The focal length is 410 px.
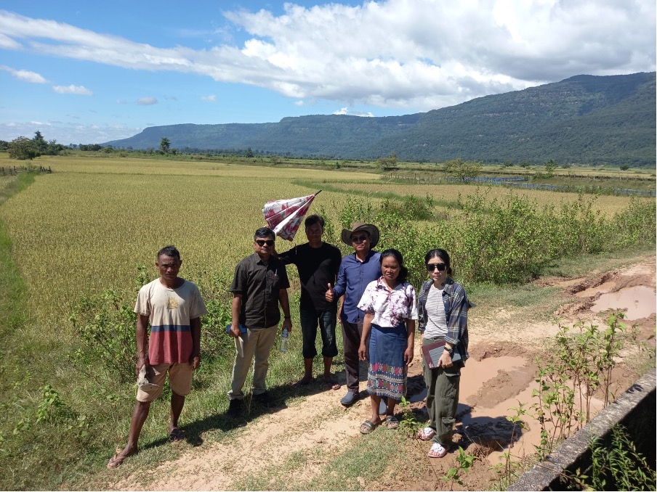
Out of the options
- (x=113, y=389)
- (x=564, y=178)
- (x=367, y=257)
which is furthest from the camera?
(x=564, y=178)

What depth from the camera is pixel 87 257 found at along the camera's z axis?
10.4m

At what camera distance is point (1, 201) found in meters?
20.4

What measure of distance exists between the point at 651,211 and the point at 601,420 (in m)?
13.2

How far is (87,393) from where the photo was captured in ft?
15.1

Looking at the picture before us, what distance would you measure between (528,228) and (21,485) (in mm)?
9426

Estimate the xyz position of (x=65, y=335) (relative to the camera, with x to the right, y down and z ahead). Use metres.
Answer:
(-4.00, 1.37, 6.18)

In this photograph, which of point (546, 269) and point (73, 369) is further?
point (546, 269)

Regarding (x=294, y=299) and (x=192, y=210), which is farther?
(x=192, y=210)

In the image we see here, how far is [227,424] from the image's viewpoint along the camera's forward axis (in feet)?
12.6

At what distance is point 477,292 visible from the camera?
7.63 metres

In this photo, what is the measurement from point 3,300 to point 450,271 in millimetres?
8393

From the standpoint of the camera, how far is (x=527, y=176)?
5794 centimetres

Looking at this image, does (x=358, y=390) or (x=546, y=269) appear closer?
(x=358, y=390)

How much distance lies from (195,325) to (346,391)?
1.79m

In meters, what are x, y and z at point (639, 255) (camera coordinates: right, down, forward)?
(8.01, 0.23, 10.45)

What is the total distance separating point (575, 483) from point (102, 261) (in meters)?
10.4

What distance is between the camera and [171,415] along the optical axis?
373cm

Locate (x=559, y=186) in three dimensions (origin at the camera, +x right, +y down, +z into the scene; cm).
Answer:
(2308, -593, 4066)

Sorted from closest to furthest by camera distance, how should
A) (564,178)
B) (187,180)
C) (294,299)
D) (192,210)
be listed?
(294,299) → (192,210) → (187,180) → (564,178)

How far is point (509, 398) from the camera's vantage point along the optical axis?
13.6ft

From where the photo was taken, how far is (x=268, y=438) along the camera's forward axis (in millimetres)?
3594

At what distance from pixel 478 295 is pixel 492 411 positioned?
369 centimetres
